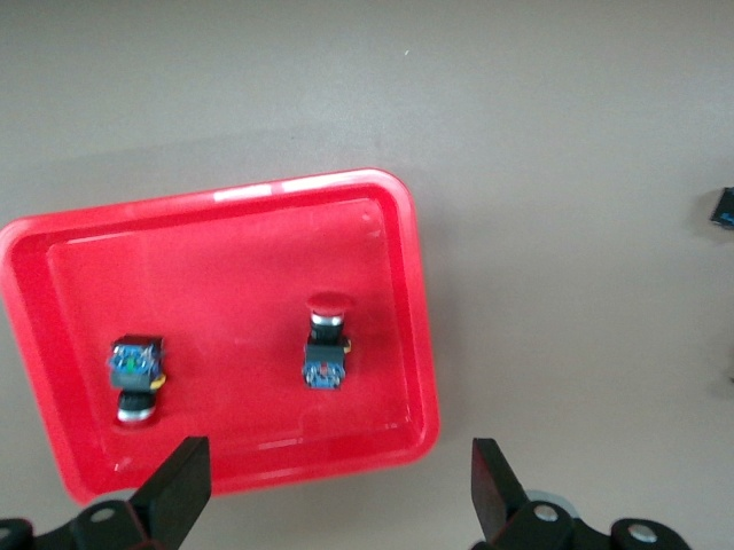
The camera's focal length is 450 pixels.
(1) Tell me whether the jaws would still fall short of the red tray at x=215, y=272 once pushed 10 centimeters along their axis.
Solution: Yes.
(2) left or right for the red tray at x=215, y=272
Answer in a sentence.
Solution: Horizontally, the red tray at x=215, y=272 is offset from the gripper to the left.
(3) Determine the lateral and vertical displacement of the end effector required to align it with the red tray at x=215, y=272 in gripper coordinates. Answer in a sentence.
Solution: To center the red tray at x=215, y=272 on the tool axis, the gripper moves 12.4 centimeters to the left and 5.0 centimeters up.
